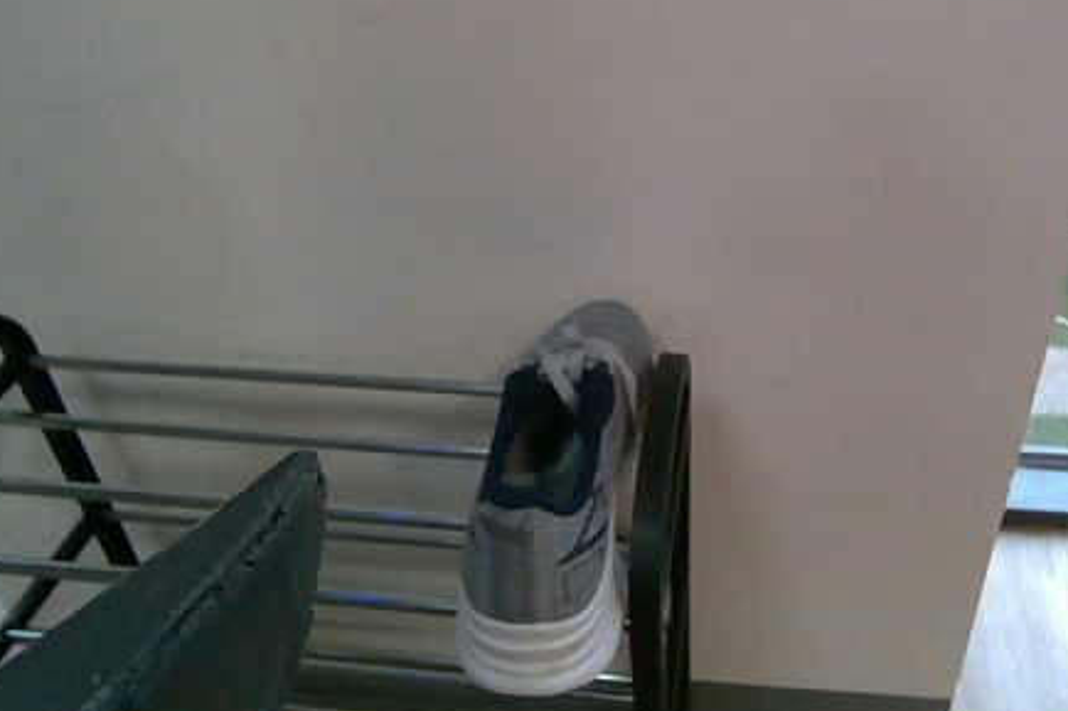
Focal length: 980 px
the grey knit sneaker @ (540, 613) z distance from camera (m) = 0.457
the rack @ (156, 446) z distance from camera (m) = 0.719
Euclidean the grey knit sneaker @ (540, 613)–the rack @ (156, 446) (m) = 0.410
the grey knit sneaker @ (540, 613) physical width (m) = 0.066
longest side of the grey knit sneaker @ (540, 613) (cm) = 21.2
